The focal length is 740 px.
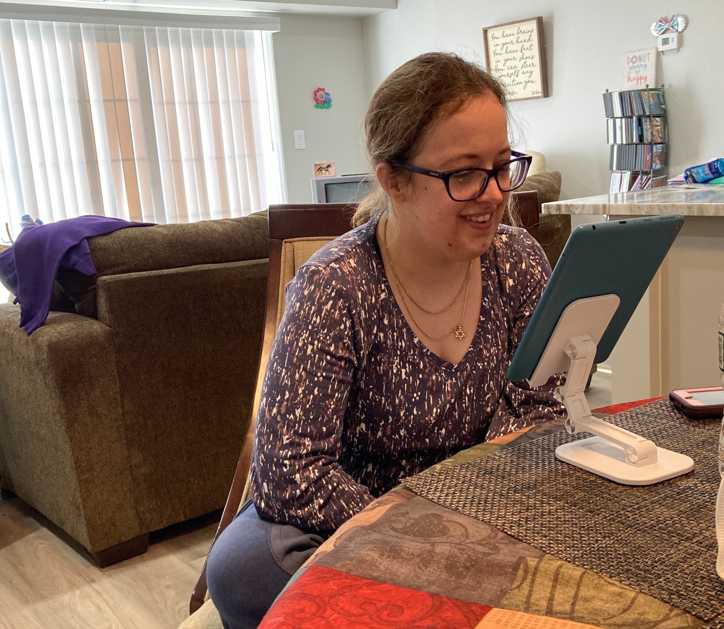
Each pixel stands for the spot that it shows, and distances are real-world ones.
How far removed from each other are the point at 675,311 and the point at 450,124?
1156 mm

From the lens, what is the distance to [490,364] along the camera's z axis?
3.90 feet

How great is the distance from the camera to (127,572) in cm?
219

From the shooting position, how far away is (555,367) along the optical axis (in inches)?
34.0

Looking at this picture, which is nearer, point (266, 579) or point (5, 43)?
point (266, 579)

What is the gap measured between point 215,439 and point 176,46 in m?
3.63

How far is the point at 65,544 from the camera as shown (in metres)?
2.39

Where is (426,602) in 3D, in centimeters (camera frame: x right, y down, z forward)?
(5, 21, 53)

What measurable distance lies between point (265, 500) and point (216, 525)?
159 cm

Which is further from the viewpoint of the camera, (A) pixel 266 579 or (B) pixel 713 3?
(B) pixel 713 3

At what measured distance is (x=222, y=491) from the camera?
2432 millimetres

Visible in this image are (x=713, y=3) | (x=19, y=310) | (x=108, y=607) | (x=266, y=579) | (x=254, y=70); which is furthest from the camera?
(x=254, y=70)

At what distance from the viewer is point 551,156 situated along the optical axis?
4.75 m

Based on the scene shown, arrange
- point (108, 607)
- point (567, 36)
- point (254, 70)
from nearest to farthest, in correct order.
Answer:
point (108, 607)
point (567, 36)
point (254, 70)

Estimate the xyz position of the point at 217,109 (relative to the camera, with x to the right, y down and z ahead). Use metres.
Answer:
(-1.04, -1.48, 5.32)

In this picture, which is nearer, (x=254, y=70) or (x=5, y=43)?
(x=5, y=43)

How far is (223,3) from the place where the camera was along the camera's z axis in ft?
16.6

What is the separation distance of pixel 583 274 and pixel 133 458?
1.75 m

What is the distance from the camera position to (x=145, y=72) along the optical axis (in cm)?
499

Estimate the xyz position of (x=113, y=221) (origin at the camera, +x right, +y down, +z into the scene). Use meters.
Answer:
(-0.75, -0.28, 2.22)

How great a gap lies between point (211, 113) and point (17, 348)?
3.46m

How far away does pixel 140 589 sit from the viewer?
208 cm

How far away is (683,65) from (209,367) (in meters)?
3.10
